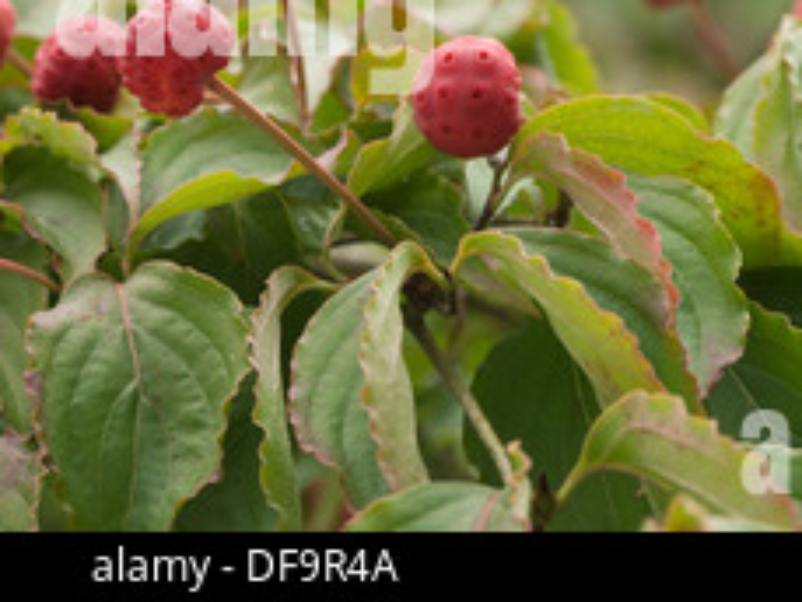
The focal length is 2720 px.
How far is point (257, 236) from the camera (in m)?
0.479
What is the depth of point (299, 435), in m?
0.434
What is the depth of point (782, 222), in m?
0.476
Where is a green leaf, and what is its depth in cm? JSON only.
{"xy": [681, 159], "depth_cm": 46.3}
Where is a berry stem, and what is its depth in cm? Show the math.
Location: (302, 159)
Edges: (215, 78), (393, 239)
Apparent span = √((393 - 215)² + (239 - 78)²) = 240 px
Real span ≈ 3.9 cm
Distance = focal length · real span / apparent span = 2720 · 3.9 / 240 = 44.2 cm
